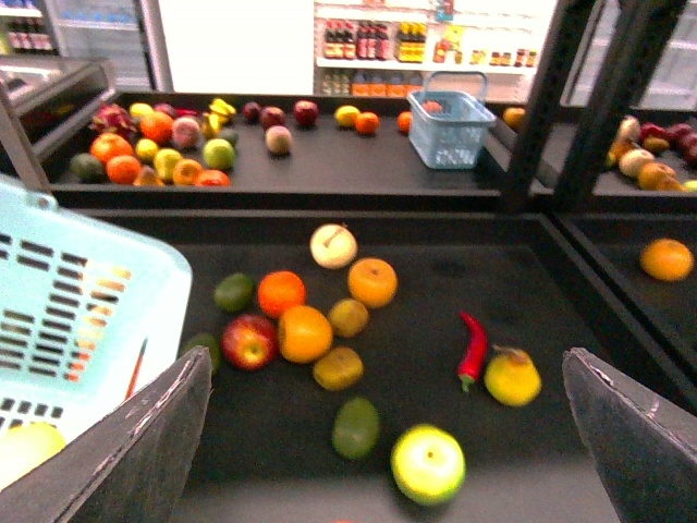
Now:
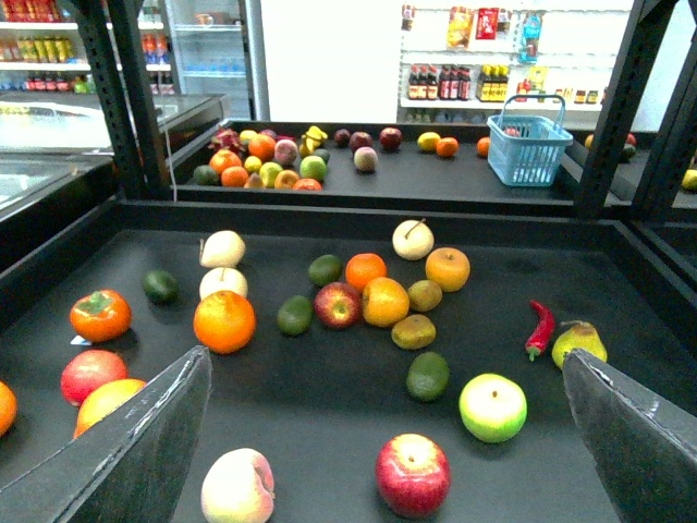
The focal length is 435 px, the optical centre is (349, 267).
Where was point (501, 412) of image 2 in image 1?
[438, 475]
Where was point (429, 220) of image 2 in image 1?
[350, 222]
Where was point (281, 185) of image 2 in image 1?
[181, 179]
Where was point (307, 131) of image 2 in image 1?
[211, 104]
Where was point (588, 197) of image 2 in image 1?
[514, 192]
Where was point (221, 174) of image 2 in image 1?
[106, 166]
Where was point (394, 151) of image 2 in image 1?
[311, 128]
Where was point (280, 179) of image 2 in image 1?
[179, 170]
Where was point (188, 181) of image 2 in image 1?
[63, 176]
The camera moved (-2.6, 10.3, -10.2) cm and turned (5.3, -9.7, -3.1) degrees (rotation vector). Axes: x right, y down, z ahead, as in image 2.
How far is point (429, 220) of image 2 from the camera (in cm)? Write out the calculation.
Match in image 1: (350, 222)
Lens distortion: small
With the camera's turn undone = (350, 222) rotated by (-5.3, 9.7, 3.1) degrees = (426, 264)
Shift in y = 264 - 220 = 44 px
Pixels from centre = 264 - 267 = -3 px
Depth = (focal length * move down - pixels from centre * move ahead) / shift = (435 * 10.3 - (-3) * (-10.2)) / 44 = (4480.5 - 30.6) / 44 = 4449.9 / 44 = 101.1 cm
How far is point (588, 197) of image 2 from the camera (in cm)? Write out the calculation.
Match in image 1: (514, 192)
Lens distortion: small
With the camera's turn undone = (514, 192) rotated by (-5.3, 9.7, 3.1) degrees = (606, 240)
Shift in y = 240 - 197 = 43 px
Pixels from centre = 240 - 267 = -27 px
Depth = (focal length * move down - pixels from centre * move ahead) / shift = (435 * 10.3 - (-27) * (-10.2)) / 43 = (4480.5 - 275.4) / 43 = 4205.1 / 43 = 97.8 cm
